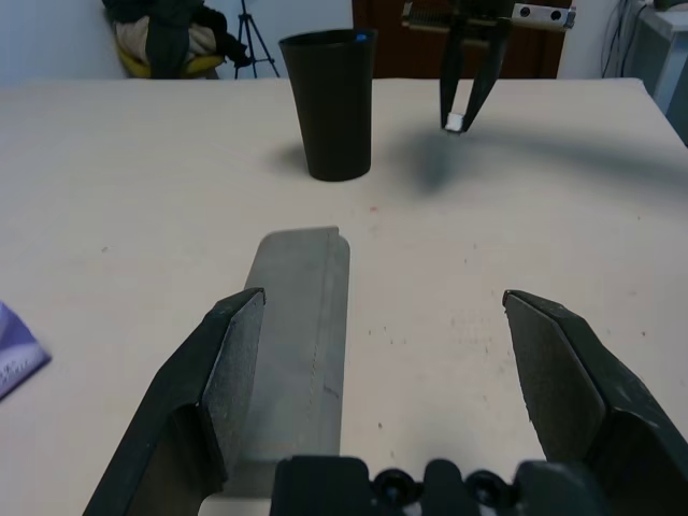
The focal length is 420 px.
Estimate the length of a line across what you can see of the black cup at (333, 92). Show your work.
True span: about 13.2 cm
Edge pixels: (327, 31), (343, 179)
Apparent span = sqrt((343 - 327)^2 + (179 - 31)^2) = 149 px
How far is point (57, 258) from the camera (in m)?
0.32
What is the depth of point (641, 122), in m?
0.44
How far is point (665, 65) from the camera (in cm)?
108.5
